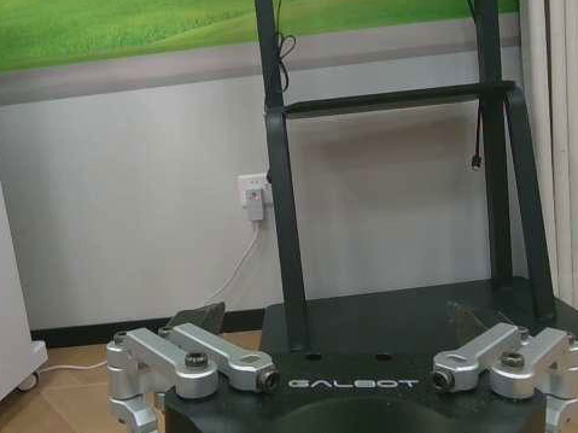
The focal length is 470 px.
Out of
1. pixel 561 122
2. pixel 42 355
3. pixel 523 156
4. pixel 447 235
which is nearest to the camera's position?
pixel 523 156

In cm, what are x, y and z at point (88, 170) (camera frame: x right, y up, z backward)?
(-53.6, 12.4, -129.4)

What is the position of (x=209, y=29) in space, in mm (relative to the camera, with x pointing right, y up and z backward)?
(-204, 482, -1214)

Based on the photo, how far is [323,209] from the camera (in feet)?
4.186

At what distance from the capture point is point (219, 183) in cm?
128.1

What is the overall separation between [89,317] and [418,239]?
94.3 cm

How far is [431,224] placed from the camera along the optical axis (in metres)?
1.269

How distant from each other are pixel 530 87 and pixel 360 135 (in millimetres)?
425

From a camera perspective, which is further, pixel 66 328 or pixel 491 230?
pixel 66 328

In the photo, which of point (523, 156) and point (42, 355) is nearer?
point (523, 156)

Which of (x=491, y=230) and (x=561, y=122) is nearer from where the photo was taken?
(x=561, y=122)

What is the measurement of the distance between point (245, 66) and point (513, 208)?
0.792 m

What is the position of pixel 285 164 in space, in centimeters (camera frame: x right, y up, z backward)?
(-0.7, 10.9, -98.7)

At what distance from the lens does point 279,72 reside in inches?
42.99

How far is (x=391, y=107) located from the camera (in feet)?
3.516

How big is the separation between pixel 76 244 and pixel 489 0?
1225mm

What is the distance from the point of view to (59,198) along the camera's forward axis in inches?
51.62

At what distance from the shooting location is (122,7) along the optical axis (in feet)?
3.991

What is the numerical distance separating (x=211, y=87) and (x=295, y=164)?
0.971ft

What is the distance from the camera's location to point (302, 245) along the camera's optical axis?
50.92 inches

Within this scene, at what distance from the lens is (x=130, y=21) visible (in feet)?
4.006

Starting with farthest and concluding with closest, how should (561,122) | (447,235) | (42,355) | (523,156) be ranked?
1. (447,235)
2. (42,355)
3. (561,122)
4. (523,156)

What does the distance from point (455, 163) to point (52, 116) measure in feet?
3.534
